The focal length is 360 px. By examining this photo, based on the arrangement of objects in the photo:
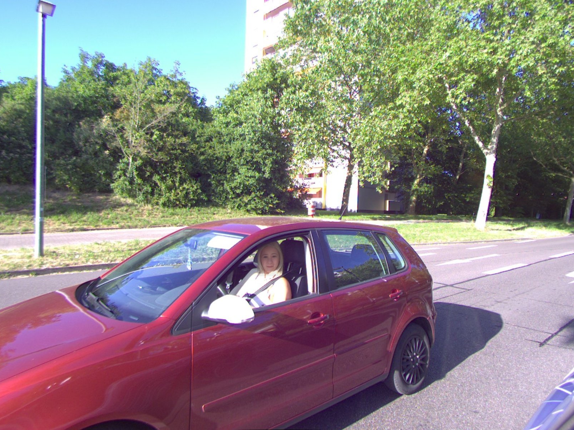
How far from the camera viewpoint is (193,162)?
70.9 feet

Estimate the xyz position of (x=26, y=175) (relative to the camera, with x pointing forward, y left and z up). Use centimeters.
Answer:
(1791, 1333, 195)

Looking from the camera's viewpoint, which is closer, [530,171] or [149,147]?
[149,147]

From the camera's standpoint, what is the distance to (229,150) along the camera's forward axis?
22.3 metres

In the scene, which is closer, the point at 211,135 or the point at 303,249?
the point at 303,249

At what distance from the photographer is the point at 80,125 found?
67.8 feet

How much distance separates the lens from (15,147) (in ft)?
58.2

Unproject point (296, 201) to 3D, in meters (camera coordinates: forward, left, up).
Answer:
(27.01, -0.68, 0.97)

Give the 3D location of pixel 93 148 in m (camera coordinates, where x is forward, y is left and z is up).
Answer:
(19.21, 10.56, 3.51)

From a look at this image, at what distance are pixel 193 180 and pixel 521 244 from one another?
1732cm

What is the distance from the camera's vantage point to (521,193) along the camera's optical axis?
5127cm

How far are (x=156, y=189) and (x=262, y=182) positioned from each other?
629 centimetres

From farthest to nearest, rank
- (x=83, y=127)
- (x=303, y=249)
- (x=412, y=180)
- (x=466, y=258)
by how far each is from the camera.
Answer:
(x=412, y=180) > (x=83, y=127) > (x=466, y=258) > (x=303, y=249)

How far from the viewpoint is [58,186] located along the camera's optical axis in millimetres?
18291

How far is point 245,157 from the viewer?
22.2 m

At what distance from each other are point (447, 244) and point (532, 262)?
4937mm

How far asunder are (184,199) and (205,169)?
2688mm

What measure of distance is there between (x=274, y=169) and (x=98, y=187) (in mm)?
10480

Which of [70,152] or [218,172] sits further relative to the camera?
[218,172]

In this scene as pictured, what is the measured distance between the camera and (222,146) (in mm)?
22517

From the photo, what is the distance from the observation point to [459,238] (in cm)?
1819

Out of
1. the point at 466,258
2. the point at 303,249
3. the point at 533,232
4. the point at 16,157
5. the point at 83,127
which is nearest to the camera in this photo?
the point at 303,249

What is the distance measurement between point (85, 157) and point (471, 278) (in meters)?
19.0
